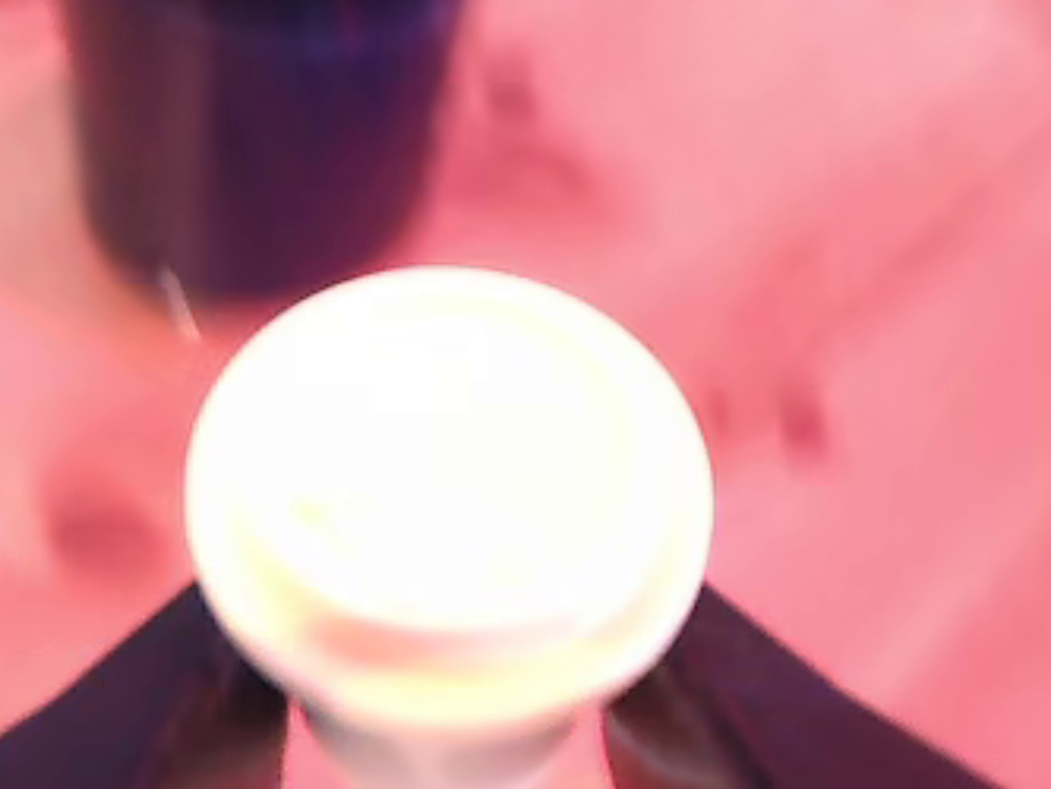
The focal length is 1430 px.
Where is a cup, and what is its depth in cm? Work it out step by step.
Location: (449, 478)
Edge pixels: (273, 681), (623, 331)
Size in pixels = sqrt((623 - 273)^2 + (681 - 331)^2) = 495 px
Actual size: about 3.4 cm
Depth = focal length * actual size / size in pixels = 1430 * 3.4 / 495 = 9.8 cm
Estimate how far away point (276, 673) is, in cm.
9.3
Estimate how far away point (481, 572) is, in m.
0.092
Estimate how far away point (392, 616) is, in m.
0.089
